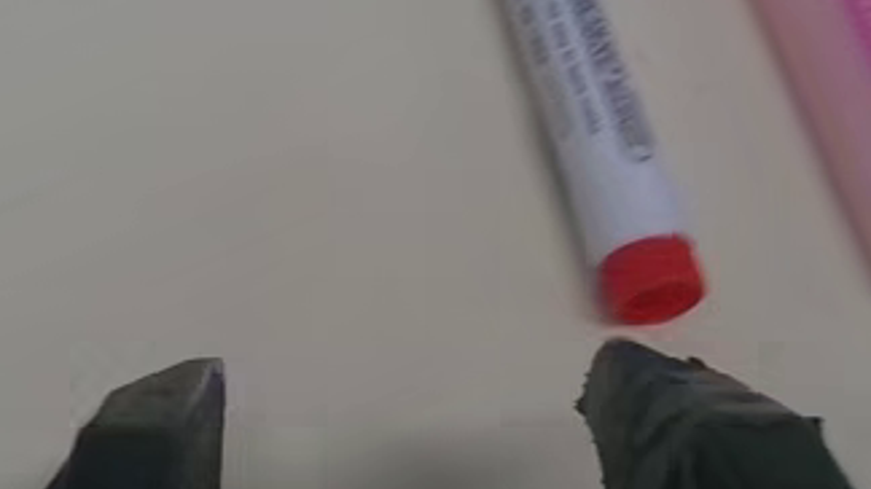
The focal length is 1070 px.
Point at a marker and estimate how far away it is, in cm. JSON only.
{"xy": [641, 259], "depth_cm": 13.5}
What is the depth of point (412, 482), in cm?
12.3
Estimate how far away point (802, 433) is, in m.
0.077
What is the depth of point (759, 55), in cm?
17.4
